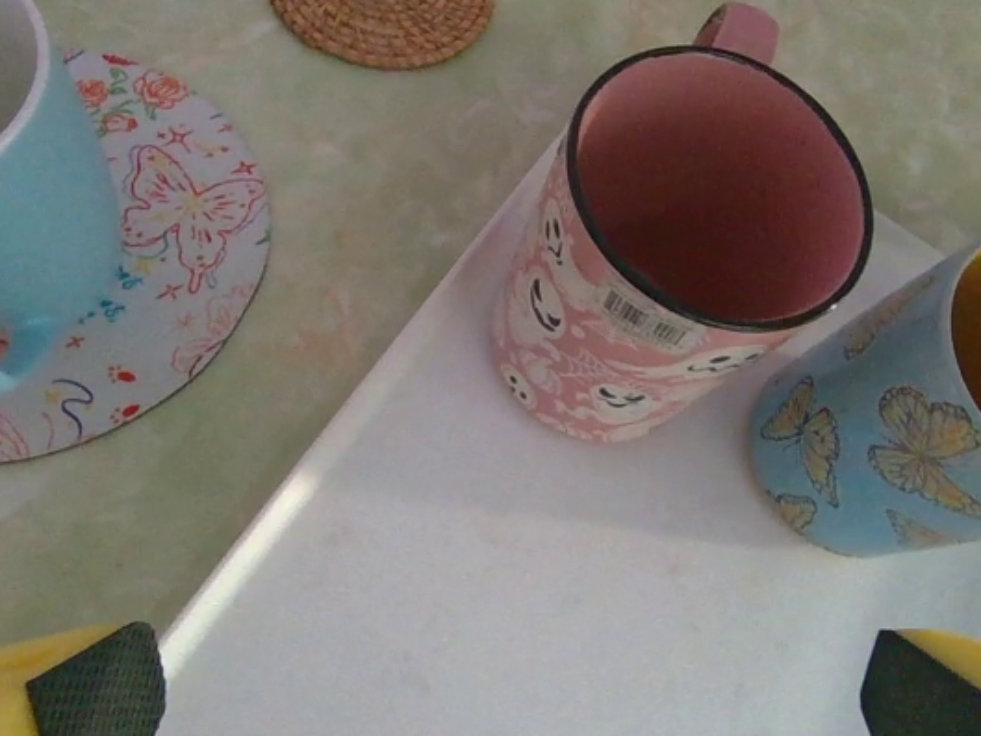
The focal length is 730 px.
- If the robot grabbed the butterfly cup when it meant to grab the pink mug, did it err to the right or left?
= right
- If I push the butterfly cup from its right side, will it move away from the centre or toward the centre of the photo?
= toward the centre
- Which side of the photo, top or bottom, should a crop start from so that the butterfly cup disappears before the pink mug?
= bottom
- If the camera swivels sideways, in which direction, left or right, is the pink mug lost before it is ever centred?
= left
